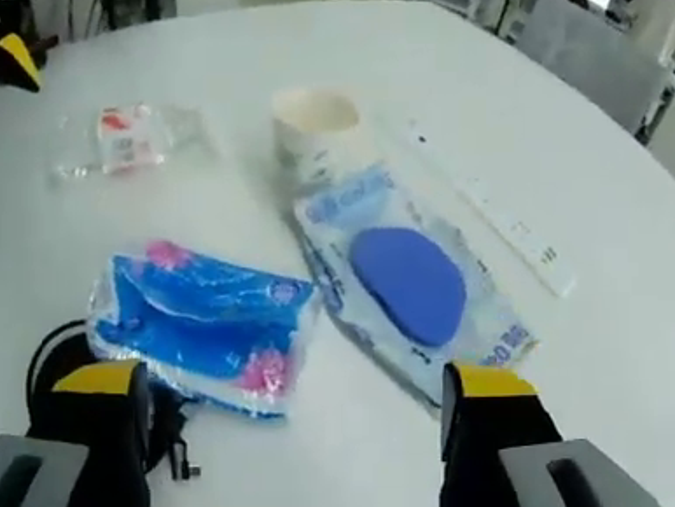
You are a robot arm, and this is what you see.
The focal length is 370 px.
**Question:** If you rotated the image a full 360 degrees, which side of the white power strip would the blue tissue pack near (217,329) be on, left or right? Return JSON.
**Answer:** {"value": "left"}

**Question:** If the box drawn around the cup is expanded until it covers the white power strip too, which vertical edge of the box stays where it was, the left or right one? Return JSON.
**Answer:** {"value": "left"}

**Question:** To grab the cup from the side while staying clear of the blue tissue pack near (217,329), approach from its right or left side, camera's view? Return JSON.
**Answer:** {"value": "right"}

